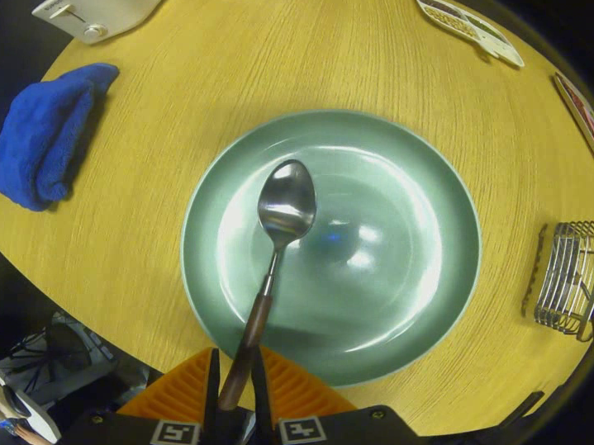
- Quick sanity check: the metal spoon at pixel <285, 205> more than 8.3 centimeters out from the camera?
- yes
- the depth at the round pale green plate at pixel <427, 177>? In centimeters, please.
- I'd say 16.8 centimeters.
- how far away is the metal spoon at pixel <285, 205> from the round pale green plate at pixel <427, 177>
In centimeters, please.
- It comes to 10.3 centimeters.
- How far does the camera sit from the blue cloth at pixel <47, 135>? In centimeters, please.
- Estimated at 14.4 centimeters.
